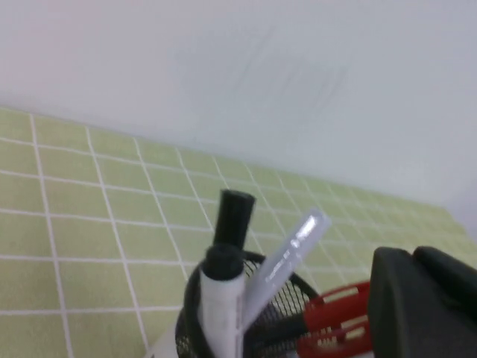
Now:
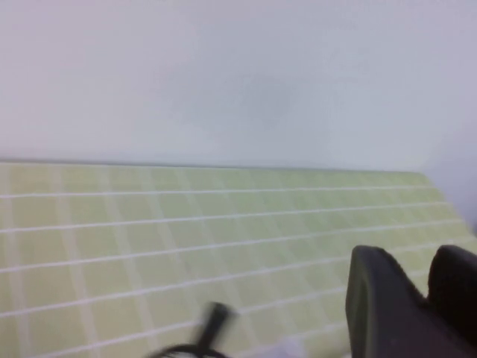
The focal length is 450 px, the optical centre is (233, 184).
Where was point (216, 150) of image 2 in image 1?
[254, 144]
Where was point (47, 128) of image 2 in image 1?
[93, 85]
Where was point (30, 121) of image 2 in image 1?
[78, 73]
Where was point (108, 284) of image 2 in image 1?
[147, 248]
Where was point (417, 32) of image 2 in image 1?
[466, 45]
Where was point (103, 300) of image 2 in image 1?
[142, 263]
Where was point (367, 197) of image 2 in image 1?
[398, 219]
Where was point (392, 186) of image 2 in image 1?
[420, 214]
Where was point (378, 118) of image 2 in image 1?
[415, 137]
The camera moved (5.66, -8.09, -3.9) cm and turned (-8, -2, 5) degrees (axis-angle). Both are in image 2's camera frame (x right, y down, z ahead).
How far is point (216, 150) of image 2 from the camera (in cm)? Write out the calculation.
In image 1: (254, 144)
Lens distortion: small
Without the rotation = (254, 144) rotated by (8, 2, -5) degrees = (264, 77)
Parallax in y = 77 − 150 = -73 px
Pixels from centre = 77 − 184 = -107 px
Depth = (focal length × move down − pixels from centre × move ahead) / parallax = (450 × (-8.09) − (-107) × (-3.9)) / (-73) = (-3640.5 − 417.3) / (-73) = -4057.8 / (-73) = 55.6 cm
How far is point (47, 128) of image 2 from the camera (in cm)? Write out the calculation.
In image 1: (93, 85)
Lens distortion: small
Without the rotation = (93, 85) rotated by (8, 2, -5) degrees = (94, 31)
Parallax in y = 31 − 128 = -97 px
Pixels from centre = 31 − 184 = -153 px
Depth = (focal length × move down − pixels from centre × move ahead) / parallax = (450 × (-8.09) − (-153) × (-3.9)) / (-97) = (-3640.5 − 596.7) / (-97) = -4237.2 / (-97) = 43.7 cm
